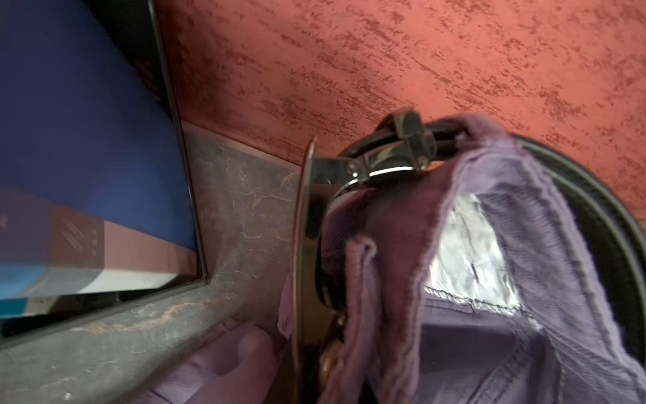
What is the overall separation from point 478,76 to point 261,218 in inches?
14.68

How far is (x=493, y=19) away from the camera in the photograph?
0.22 meters

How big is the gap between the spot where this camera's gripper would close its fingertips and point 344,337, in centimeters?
3.0

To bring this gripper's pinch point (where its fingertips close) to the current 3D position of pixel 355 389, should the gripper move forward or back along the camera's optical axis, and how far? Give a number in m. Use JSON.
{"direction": "back", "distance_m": 0.036}

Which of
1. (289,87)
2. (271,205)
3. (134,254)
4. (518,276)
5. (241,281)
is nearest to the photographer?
(518,276)

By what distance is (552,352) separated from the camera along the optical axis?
13.3cm

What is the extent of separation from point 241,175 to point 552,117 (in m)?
0.48

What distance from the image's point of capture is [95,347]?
28.0cm

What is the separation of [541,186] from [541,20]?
24.6cm

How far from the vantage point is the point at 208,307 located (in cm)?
33.9

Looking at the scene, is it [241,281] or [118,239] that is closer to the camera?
[118,239]

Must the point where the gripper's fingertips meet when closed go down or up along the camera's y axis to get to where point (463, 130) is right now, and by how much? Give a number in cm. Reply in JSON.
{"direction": "up", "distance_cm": 7.4}

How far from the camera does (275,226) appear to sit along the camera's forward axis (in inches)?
16.48

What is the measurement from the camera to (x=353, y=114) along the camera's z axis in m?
0.35

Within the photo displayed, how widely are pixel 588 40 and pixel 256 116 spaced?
0.42 meters

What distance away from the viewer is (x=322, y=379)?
0.06m

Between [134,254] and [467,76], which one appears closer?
[134,254]

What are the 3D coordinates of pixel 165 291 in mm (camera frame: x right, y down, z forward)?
(-178, 97, 257)

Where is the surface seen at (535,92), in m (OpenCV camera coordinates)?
(0.266, -0.125, 0.279)

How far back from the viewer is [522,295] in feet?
0.41

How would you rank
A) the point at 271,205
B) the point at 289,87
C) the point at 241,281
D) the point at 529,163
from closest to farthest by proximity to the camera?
the point at 529,163 < the point at 289,87 < the point at 241,281 < the point at 271,205

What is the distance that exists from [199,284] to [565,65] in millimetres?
503

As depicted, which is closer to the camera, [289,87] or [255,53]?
[255,53]

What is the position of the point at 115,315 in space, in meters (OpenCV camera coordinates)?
(-0.270, 0.142, 0.297)

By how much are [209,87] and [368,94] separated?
24.8 cm

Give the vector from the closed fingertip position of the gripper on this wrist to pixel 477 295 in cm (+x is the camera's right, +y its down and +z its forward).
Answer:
(10.6, 1.0, 5.8)

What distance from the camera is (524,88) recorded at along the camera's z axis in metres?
0.28
